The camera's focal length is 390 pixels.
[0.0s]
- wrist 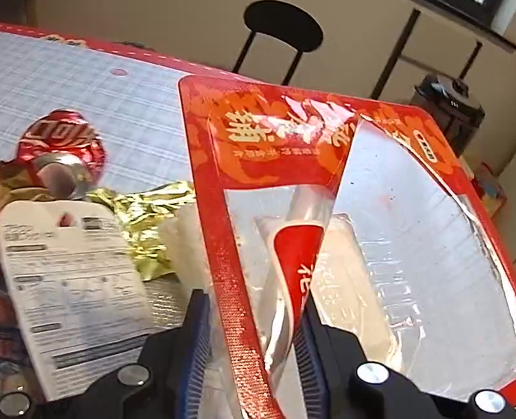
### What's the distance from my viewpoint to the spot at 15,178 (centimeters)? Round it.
about 30 centimetres

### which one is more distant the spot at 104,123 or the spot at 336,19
the spot at 336,19

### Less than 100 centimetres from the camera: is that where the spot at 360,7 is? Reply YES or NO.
NO

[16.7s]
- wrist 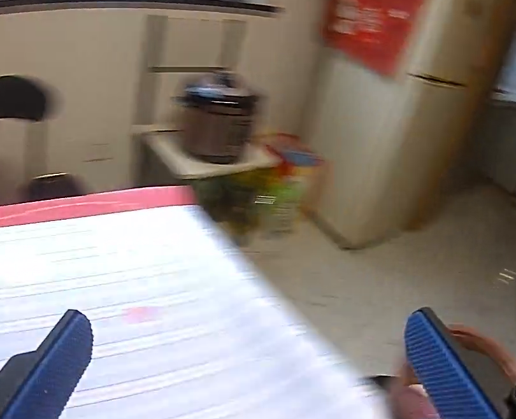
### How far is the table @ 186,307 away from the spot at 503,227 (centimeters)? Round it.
about 270 centimetres

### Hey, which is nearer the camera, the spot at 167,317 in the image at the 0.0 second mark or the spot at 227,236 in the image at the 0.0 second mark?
the spot at 227,236 in the image at the 0.0 second mark

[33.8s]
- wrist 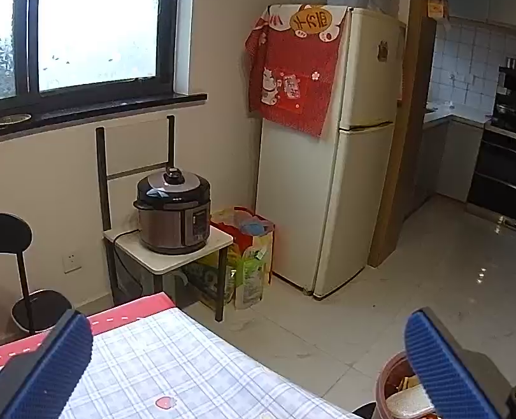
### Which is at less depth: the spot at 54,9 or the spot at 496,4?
the spot at 54,9

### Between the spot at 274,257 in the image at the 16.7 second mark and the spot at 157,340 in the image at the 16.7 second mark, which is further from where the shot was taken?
the spot at 274,257 in the image at the 16.7 second mark

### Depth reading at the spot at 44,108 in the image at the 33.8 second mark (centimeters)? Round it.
about 128 centimetres

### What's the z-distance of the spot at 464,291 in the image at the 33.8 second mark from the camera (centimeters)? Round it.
about 203 centimetres

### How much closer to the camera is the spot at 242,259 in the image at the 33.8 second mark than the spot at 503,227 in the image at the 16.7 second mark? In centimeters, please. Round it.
68 centimetres

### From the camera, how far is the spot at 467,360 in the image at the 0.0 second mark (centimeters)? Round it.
about 11 centimetres

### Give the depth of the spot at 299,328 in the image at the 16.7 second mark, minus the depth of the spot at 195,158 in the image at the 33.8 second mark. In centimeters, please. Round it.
-138 centimetres

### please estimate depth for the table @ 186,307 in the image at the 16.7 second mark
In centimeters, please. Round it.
about 45 centimetres

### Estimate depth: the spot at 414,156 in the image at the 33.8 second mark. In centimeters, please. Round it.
about 213 centimetres

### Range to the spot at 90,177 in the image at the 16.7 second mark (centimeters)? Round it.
about 147 centimetres

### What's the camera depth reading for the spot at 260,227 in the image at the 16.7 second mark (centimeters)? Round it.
about 173 centimetres

